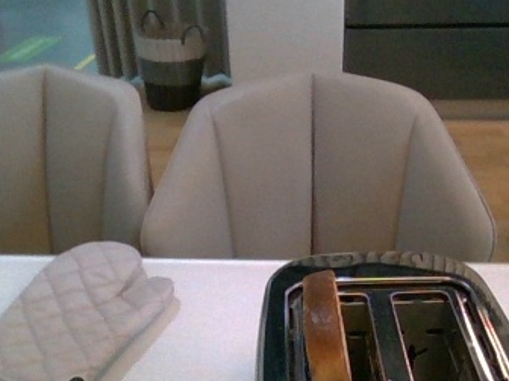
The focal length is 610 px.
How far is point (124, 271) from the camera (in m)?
0.710
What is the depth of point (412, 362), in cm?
42.6
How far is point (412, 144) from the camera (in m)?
0.883
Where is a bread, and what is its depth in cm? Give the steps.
Location: (324, 336)
Opposite edges: (311, 377), (349, 371)
Size in pixels = √((349 − 311)² + (377 − 371)²) = 38 px
Real size ≈ 1.9 cm
Distance = focal length × real size ÷ size in pixels = 610 × 1.9 ÷ 38 = 30.5 cm
